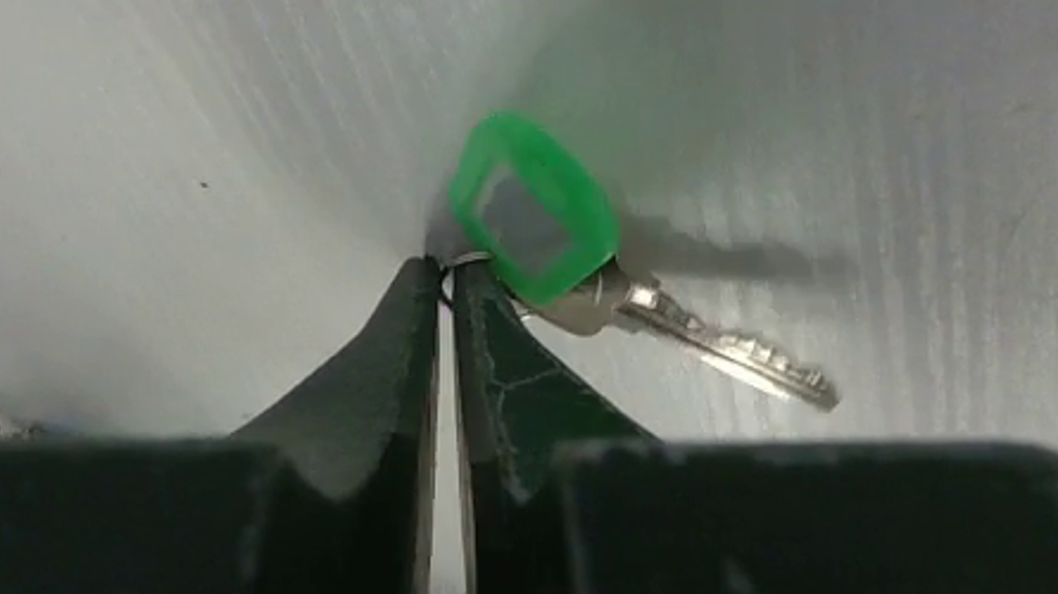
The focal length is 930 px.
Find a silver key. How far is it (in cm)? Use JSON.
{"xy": [609, 298], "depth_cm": 13.8}
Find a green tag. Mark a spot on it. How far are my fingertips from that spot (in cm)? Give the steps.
Where the fingertips would meet: pixel (447, 274), depth: about 14.9 cm
Green tag: pixel (531, 207), depth: about 13.1 cm
Ahead = object depth - fingertip depth = 13.1 - 14.9 = -1.8 cm
Right of the fingertips: about 1.2 cm
Down from the fingertips: about -1.1 cm
Distance = sqrt(ahead^2 + right^2 + down^2) = sqrt((-1.8)^2 + 1.2^2 + (-1.1)^2) = 2.4 cm
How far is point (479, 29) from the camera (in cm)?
11.8
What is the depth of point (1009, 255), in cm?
11.2
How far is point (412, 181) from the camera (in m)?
0.140
